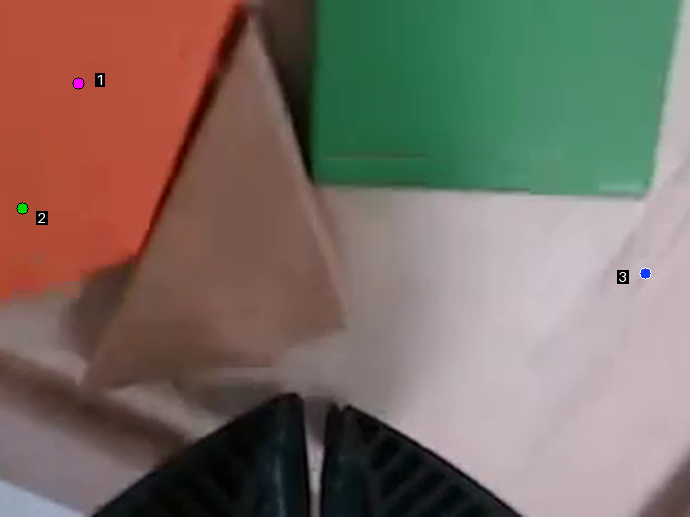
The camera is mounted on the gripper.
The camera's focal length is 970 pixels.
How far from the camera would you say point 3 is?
Estimated at 116 mm.
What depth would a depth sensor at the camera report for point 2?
109 mm from the camera.
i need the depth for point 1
It's 103 mm away.
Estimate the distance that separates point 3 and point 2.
That's roughly 72 mm.
